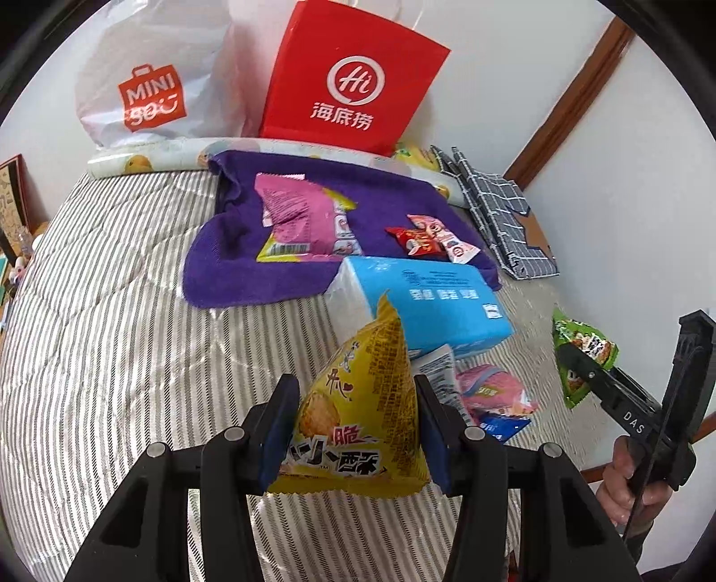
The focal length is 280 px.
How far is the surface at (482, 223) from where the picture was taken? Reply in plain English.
Around 0.449 m.
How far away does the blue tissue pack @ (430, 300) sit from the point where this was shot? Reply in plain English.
The depth is 0.203 m.
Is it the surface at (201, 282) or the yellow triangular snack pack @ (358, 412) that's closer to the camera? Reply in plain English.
The yellow triangular snack pack @ (358, 412) is nearer.
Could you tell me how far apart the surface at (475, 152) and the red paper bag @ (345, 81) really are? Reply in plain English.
Roughly 0.439 m.
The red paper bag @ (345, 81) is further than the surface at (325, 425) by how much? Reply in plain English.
Roughly 0.205 m.
